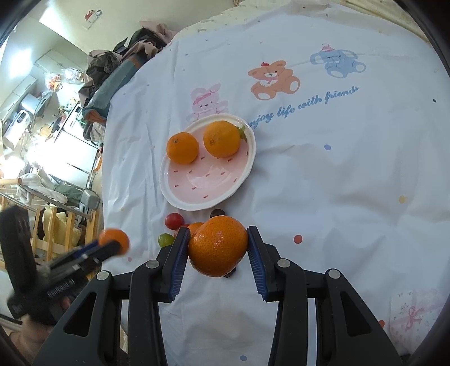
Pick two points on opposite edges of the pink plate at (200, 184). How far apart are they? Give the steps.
True size: about 19.2 cm
Opposite edges: (173, 206), (243, 120)
Size in the image = sqrt((243 - 173)^2 + (206 - 120)^2) = 111 px
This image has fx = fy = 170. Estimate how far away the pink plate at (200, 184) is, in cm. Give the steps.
Distance from the camera = focal length * true size / size in the image = 170 * 19.2 / 111 = 29.4 cm
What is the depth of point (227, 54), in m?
0.41
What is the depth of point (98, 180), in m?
1.95
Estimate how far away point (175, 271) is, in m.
0.07
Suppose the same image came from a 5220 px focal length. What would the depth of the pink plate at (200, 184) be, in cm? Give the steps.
Distance from the camera = focal length * true size / size in the image = 5220 * 19.2 / 111 = 902.9 cm
